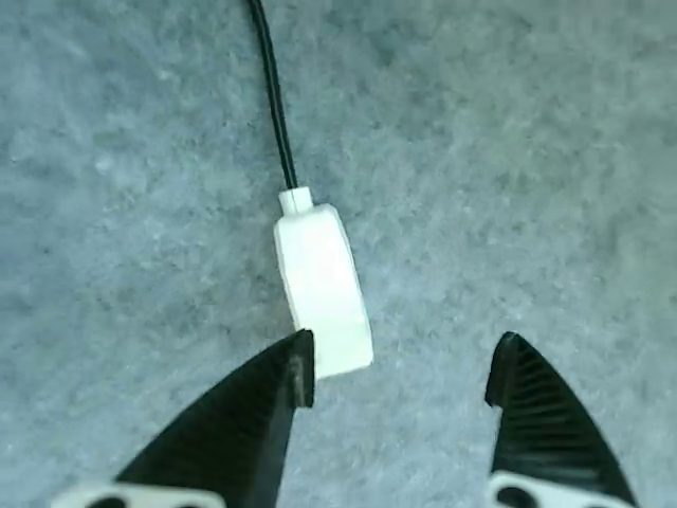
camera distance: the spot at pixel (x=621, y=325) less than the spot at pixel (x=231, y=147)? Yes or no? No.
I want to know how far the spot at pixel (x=89, y=275) is from the camera. I need it in inches. Just the number. 7
I want to know how far the spot at pixel (x=644, y=175) is from the camera. I need it in inches. Just the number. 7
The spot at pixel (x=364, y=270) — depth? I need it in inches. Just the number. 7
Between the spot at pixel (x=89, y=275) and the spot at pixel (x=621, y=325), how far is it? I need it in inches. Just the number. 8
